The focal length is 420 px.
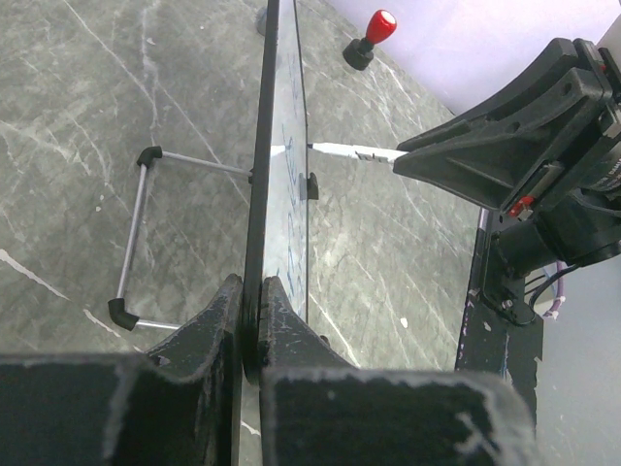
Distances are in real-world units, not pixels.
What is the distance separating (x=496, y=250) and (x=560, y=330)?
13.3 cm

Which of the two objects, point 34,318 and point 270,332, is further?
point 34,318

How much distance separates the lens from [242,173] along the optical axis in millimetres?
401

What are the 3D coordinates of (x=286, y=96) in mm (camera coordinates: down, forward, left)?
(-70, 215, 13)

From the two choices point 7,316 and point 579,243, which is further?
point 579,243

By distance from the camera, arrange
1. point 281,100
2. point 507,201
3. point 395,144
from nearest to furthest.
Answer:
point 281,100 < point 507,201 < point 395,144

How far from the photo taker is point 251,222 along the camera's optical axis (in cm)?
14.5

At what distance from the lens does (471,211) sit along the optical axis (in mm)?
602

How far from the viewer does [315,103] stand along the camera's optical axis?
521mm

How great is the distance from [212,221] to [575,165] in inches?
10.39

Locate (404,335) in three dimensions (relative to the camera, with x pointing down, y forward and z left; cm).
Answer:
(10.2, 42.5, -9.2)

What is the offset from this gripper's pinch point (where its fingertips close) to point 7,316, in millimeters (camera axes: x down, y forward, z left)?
(34, 96, 171)

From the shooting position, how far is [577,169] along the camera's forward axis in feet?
0.864

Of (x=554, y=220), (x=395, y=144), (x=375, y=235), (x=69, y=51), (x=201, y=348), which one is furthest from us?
(x=395, y=144)

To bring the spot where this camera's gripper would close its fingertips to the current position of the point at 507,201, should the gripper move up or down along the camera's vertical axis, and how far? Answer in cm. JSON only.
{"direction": "up", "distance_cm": 4.0}

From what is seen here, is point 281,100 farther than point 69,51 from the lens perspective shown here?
No

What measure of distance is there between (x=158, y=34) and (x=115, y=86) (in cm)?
9.8

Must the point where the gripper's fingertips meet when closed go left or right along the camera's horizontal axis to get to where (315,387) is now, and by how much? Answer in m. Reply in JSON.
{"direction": "right", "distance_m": 0.020}

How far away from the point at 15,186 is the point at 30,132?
0.166 feet

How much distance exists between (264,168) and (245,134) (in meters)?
0.289

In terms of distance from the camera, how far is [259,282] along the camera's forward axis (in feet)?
0.432

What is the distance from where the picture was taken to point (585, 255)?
483 mm

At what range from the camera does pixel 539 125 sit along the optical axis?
25.5 cm

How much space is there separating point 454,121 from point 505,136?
1.73 inches

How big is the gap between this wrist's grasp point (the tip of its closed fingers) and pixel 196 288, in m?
0.192

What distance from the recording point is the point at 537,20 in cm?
64.5

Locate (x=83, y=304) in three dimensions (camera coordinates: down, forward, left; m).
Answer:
(0.049, 0.273, 0.155)
